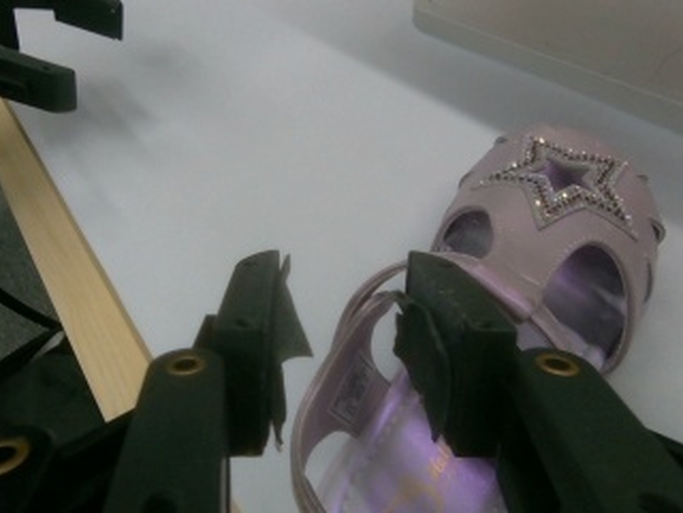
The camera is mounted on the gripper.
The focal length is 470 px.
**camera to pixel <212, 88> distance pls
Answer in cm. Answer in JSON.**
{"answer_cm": 29.2}

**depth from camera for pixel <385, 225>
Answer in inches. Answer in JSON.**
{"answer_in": 8.3}

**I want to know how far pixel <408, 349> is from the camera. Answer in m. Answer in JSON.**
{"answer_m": 0.094}

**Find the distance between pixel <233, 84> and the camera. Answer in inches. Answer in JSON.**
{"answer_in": 11.4}

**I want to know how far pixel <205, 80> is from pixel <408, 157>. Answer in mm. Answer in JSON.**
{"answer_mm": 154}

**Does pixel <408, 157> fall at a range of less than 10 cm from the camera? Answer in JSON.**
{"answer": false}

